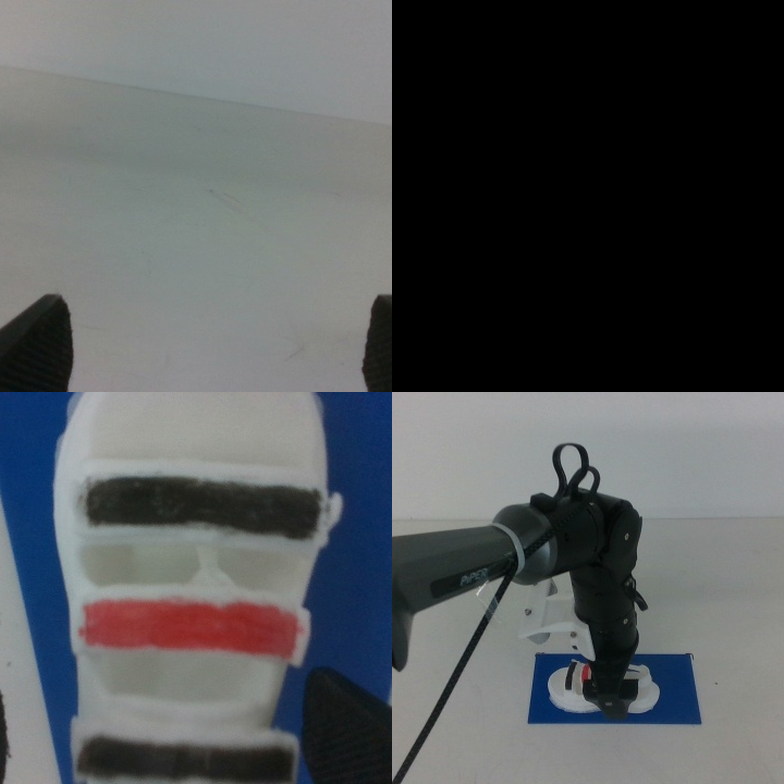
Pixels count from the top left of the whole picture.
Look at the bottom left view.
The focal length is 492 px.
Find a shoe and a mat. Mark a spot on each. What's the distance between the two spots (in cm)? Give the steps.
Shoe: pixel (193, 627), depth ≈ 8.4 cm
Mat: pixel (30, 555), depth ≈ 11.6 cm
Difference across the image ≈ 3.8 cm
Depth difference = 11.6 - 8.4 = 3.2 cm
Straight-line distance = √(difference across the image² + depth difference²) = √(3.8² + 3.2²) = 5.0 cm
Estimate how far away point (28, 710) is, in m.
0.141
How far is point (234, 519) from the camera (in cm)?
8.2
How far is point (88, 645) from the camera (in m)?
0.087
